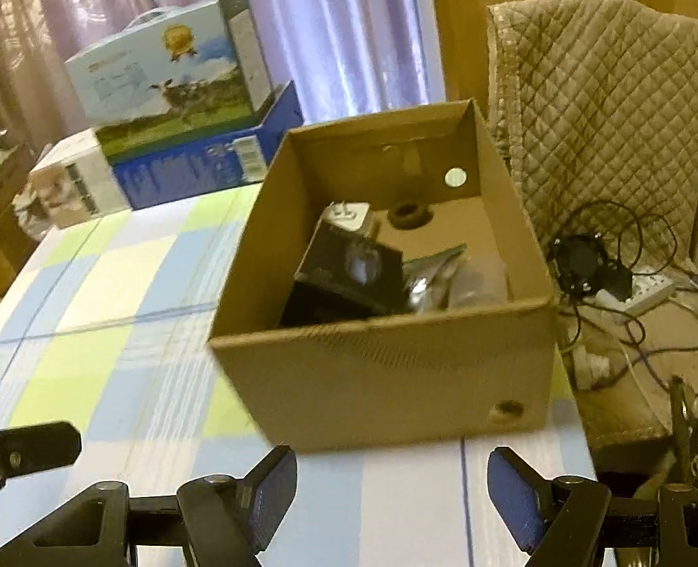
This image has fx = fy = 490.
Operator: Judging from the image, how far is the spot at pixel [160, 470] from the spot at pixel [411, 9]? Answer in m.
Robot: ~1.500 m
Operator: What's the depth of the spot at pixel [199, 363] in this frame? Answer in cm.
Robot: ~48.4 cm
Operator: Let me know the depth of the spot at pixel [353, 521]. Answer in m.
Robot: ~0.321 m
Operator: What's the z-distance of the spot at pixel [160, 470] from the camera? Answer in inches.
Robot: ~15.4 in
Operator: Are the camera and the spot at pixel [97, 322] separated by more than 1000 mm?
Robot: no
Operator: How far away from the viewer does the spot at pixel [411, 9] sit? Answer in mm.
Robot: ~1412 mm
